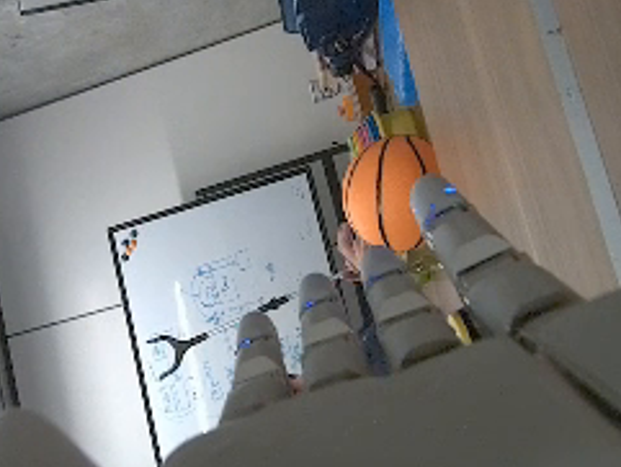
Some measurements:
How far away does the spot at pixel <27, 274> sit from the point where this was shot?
231 cm
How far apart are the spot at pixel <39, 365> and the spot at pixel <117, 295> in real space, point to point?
44 cm
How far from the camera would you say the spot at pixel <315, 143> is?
235 cm
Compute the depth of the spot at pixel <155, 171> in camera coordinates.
234 cm
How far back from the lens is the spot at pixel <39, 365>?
228 cm
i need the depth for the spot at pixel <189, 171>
234 cm
